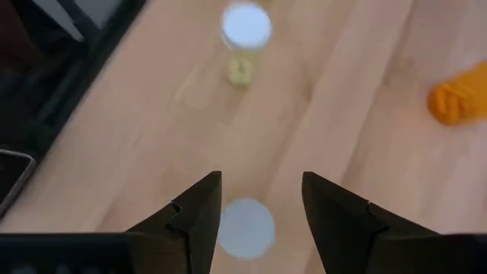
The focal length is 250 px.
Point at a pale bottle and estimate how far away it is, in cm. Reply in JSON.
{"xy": [246, 27], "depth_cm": 13.1}
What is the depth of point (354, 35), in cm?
20.3
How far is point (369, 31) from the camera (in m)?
0.205
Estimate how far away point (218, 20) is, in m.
0.198
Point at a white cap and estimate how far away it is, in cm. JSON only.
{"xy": [243, 227], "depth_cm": 11.2}
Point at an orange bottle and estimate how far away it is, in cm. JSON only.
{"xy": [456, 99], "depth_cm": 18.5}
